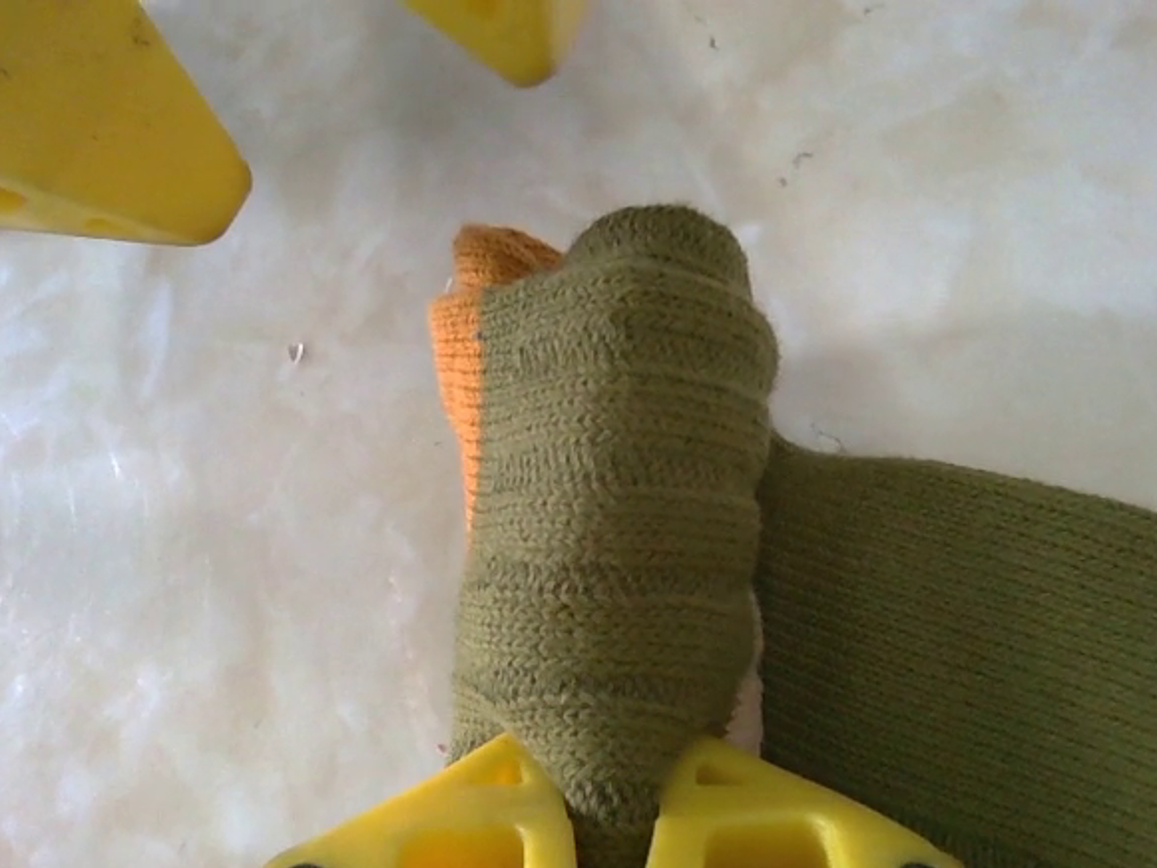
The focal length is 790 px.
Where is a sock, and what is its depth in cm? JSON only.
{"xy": [608, 616], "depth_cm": 7.6}
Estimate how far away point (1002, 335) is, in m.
0.12
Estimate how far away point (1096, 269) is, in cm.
12.5
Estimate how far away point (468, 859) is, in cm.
7.2
